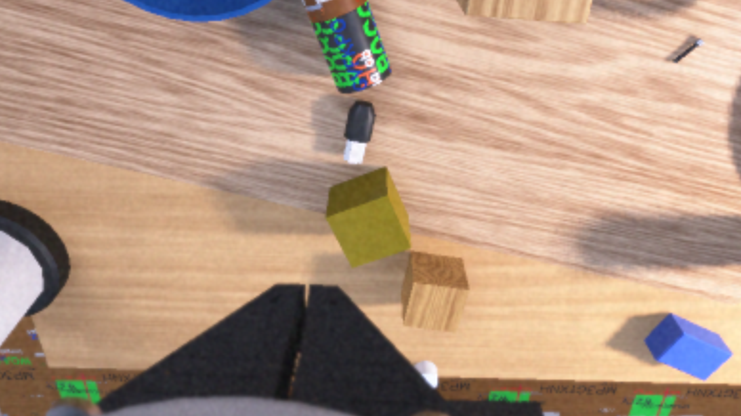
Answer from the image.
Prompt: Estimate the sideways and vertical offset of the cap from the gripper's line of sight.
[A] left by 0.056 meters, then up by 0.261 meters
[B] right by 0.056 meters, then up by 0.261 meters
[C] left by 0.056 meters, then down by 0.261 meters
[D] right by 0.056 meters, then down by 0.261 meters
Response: D

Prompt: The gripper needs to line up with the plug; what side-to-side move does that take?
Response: Right by 0.002 meters.

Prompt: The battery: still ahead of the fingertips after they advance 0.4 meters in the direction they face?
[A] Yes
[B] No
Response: B

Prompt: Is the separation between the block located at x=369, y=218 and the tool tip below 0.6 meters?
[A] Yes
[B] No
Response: A

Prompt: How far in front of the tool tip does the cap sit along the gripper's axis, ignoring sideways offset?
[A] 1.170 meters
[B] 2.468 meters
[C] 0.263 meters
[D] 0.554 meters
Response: C

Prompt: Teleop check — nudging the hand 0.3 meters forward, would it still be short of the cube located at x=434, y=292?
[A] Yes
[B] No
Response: B

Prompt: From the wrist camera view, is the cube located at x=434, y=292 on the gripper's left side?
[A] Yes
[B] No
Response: B

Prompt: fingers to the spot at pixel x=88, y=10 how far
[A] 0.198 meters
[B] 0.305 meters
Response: B

